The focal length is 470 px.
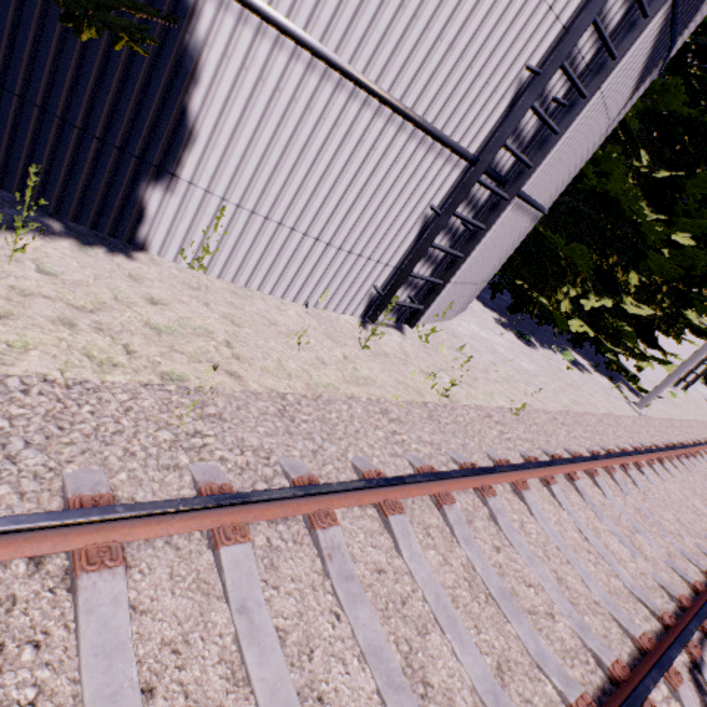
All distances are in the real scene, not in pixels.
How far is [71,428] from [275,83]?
373cm

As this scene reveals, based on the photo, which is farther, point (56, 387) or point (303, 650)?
point (56, 387)

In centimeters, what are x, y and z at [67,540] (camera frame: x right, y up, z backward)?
(-145, -95, -243)

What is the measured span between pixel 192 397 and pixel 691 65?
45.3 ft

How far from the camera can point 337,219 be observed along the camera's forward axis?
5.92m

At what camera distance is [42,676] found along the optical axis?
210cm

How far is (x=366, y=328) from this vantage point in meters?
7.27

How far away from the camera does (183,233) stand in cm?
541

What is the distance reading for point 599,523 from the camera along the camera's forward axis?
20.5 ft

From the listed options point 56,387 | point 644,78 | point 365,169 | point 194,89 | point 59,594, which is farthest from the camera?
point 644,78

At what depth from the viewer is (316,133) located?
5116mm

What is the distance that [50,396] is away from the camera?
3.26 metres

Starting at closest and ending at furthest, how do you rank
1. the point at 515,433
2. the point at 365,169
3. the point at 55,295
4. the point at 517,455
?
the point at 55,295 → the point at 365,169 → the point at 517,455 → the point at 515,433

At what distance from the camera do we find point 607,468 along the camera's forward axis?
7747 mm

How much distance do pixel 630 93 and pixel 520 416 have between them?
18.8 ft

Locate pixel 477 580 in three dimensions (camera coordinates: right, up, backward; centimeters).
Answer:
(106, -193, -411)

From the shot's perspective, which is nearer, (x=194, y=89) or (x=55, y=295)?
(x=55, y=295)

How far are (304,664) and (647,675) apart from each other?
10.1ft

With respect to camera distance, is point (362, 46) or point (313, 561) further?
point (362, 46)

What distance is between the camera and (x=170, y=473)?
125 inches

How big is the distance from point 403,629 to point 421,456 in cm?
195

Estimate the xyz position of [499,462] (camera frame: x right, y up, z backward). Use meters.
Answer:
(1.78, -1.32, -5.79)

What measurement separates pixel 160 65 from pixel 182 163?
2.97 ft
